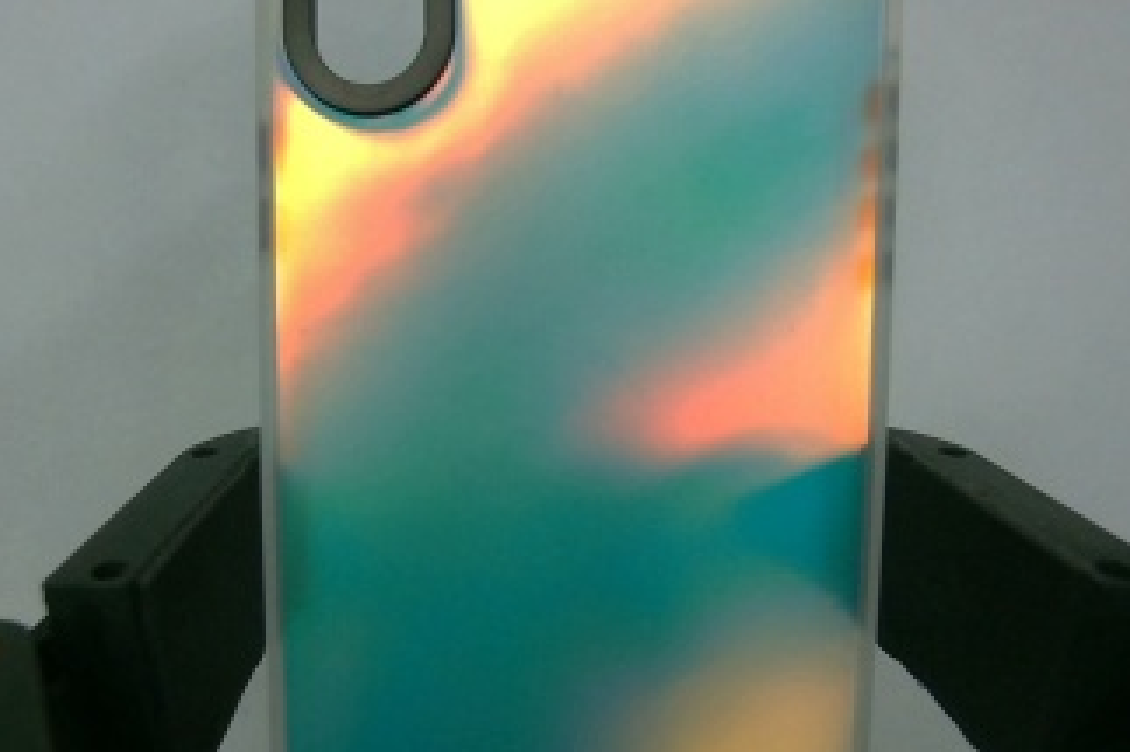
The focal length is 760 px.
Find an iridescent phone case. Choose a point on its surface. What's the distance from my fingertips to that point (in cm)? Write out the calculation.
Where the fingertips would meet: pixel (572, 459), depth ≈ 11.2 cm
Iridescent phone case: pixel (575, 431), depth ≈ 7.7 cm
Ahead = object depth - fingertip depth = 7.7 - 11.2 = -3.5 cm
Right of the fingertips ≈ -0.3 cm
Down from the fingertips ≈ -0.5 cm
Distance = √(ahead² + right² + down²) = √((-3.5)² + (-0.3)² + (-0.5)²) = 3.5 cm
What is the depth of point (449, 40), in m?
0.072
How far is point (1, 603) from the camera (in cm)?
13.4
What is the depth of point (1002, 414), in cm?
13.9
